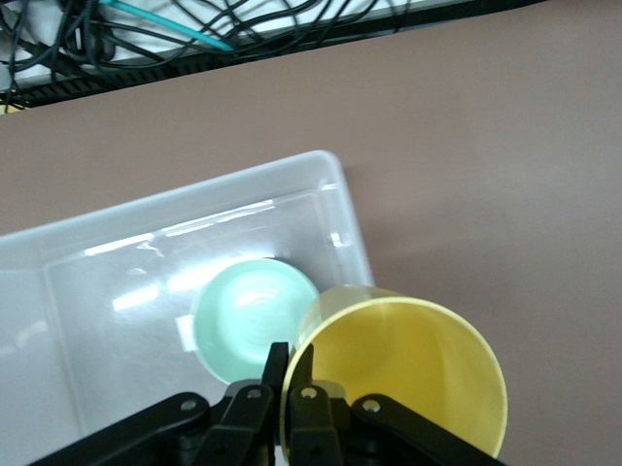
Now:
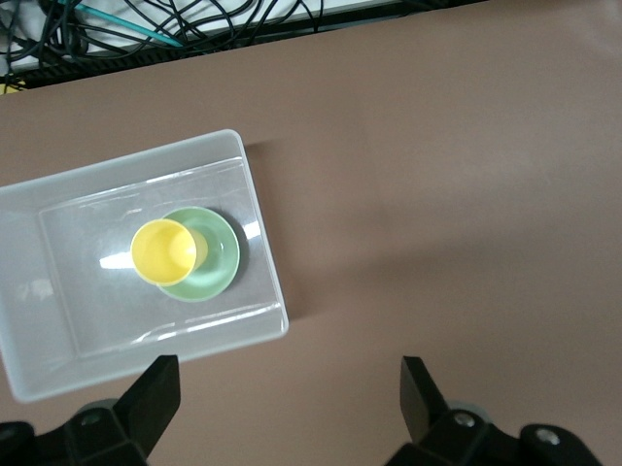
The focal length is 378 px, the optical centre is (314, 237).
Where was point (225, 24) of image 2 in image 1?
[289, 23]
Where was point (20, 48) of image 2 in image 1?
[28, 55]
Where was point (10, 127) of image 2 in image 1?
[10, 156]
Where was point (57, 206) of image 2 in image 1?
[69, 257]
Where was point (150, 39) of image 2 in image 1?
[194, 41]
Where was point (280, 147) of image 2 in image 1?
[363, 174]
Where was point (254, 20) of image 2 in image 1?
[324, 18]
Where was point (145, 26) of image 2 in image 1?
[188, 25]
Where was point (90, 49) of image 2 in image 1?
[117, 57]
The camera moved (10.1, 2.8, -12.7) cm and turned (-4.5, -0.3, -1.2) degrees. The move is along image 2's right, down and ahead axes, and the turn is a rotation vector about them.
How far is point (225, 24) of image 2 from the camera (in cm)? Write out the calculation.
Match in image 1: (289, 23)
Lens distortion: small
Corrected for the turn = (289, 23) rotated by (4.5, 0.3, 1.2) degrees = (295, -19)
Shift in x = 295 - 225 = 70 px
Pixels from centre = 295 - 314 = -19 px
Depth = (focal length * move right - pixels from centre * move ahead) / shift = (378 * 10.1 - (-19) * (-12.7)) / 70 = (3817.8 - 241.3) / 70 = 3576.5 / 70 = 51.1 cm
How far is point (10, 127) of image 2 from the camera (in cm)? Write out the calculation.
Match in image 1: (10, 156)
Lens distortion: small
Corrected for the turn = (10, 156) rotated by (4.5, 0.3, 1.2) degrees = (9, 118)
Shift in y = 118 - 127 = -9 px, too small to triangulate
Depth by eye ≈ 50.7 cm
